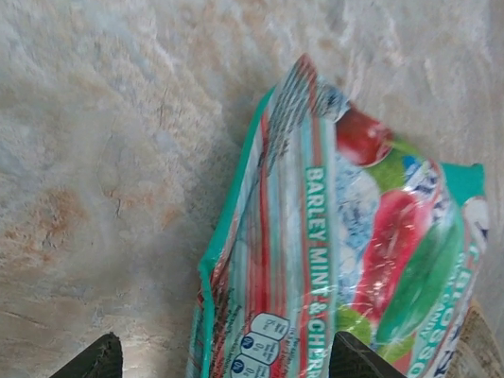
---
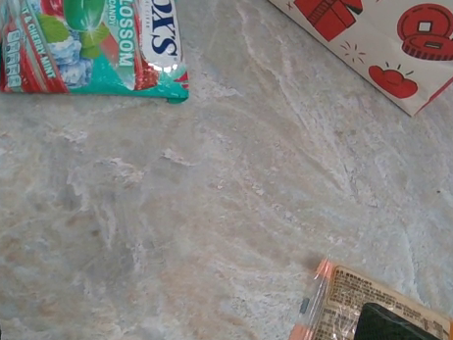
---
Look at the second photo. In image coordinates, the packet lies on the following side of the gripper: left.
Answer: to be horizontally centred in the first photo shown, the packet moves left.
